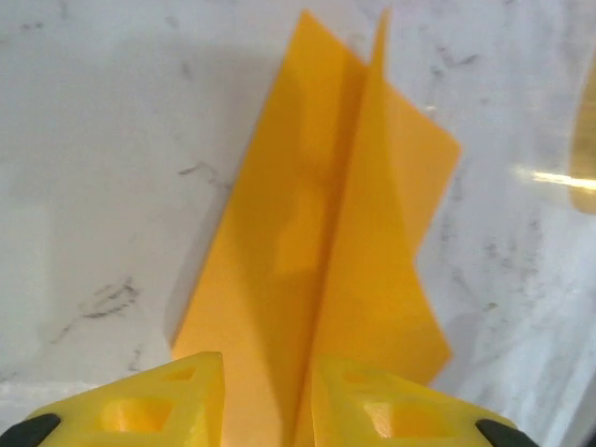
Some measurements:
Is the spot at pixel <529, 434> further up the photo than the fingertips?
no

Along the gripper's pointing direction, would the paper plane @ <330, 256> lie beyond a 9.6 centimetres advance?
no

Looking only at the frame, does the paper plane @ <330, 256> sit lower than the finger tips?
no

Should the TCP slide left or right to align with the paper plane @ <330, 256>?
right

